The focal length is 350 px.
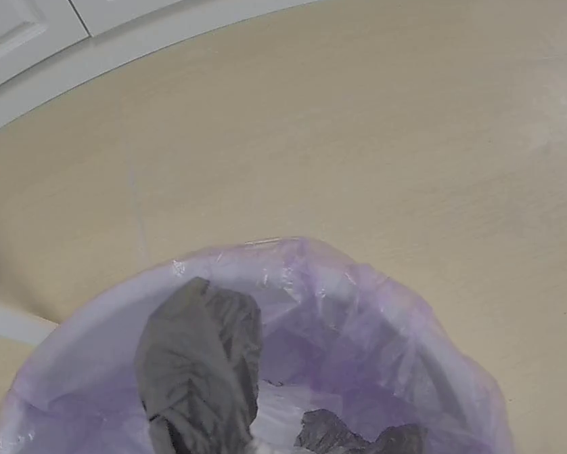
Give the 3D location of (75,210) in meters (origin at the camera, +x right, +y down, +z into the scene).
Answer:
(-0.296, -0.034, 0.455)

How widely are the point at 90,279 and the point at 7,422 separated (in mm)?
319

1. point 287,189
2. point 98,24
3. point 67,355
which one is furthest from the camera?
point 98,24

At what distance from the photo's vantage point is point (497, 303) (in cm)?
37.5

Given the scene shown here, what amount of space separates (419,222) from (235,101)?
31.2 cm

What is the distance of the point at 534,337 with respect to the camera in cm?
35.6

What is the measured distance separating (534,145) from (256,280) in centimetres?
52.9

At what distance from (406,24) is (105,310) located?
68.8cm

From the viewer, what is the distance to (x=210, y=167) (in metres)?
0.472

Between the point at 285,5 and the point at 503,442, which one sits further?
the point at 285,5

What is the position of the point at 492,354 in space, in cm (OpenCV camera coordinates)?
(23.6, 12.8, 34.9)

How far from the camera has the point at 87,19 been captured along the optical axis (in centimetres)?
48.4

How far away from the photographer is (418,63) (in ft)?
1.814

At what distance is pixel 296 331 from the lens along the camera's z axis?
15.1 centimetres

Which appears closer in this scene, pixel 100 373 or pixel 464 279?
pixel 100 373

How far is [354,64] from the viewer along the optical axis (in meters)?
0.553

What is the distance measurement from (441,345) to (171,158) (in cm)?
44.0

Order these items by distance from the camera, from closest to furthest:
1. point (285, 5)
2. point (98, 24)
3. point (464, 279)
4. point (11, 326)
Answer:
point (11, 326) → point (464, 279) → point (98, 24) → point (285, 5)

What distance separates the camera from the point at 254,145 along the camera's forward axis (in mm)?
485

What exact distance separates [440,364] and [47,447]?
18.2cm

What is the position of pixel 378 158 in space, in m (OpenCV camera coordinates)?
(0.125, -0.091, 0.467)

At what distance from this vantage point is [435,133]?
1.590 ft

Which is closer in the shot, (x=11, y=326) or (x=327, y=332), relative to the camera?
(x=327, y=332)
